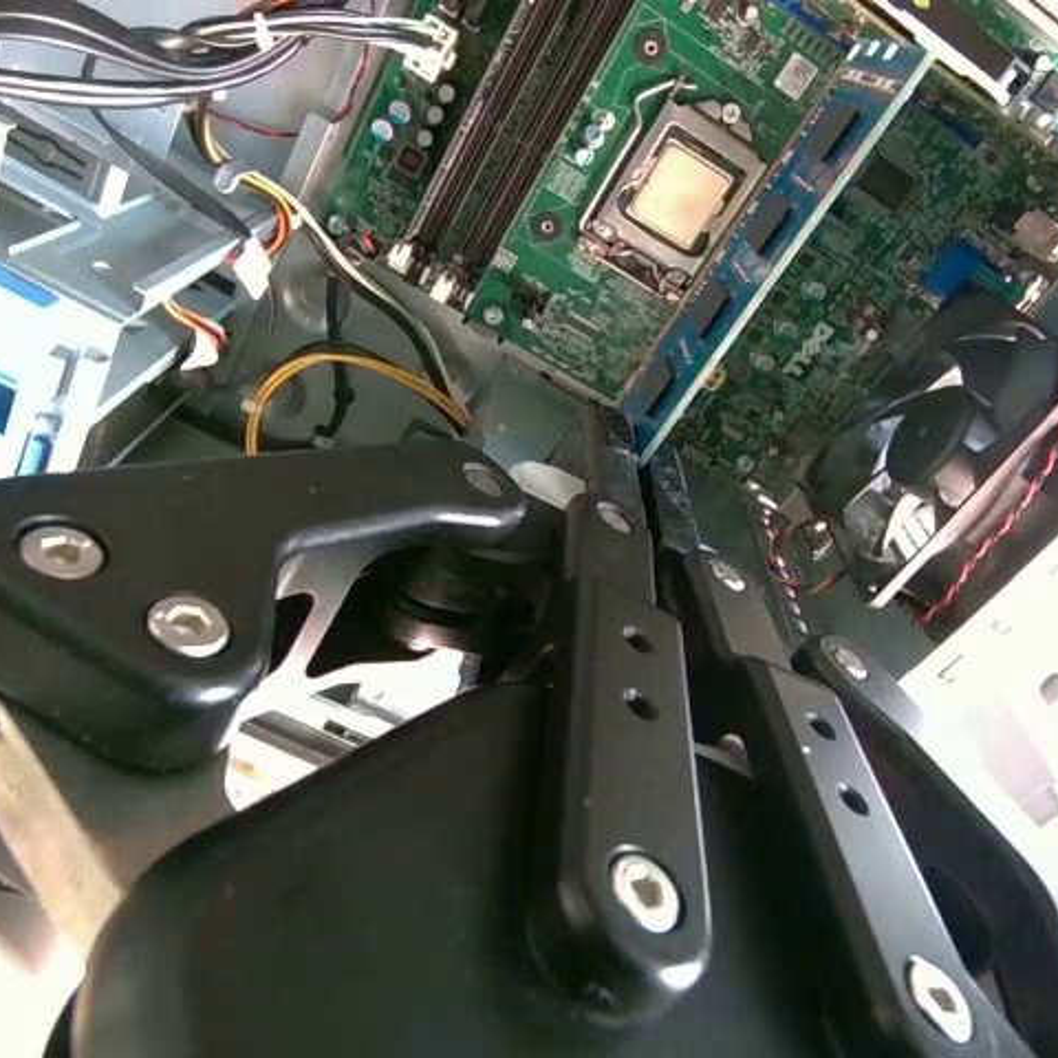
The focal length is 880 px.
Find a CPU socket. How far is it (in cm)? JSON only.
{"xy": [688, 175], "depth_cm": 33.4}
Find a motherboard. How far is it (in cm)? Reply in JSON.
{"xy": [569, 186], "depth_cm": 34.2}
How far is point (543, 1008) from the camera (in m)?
0.062
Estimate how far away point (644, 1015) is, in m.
0.063
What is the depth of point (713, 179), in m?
0.334
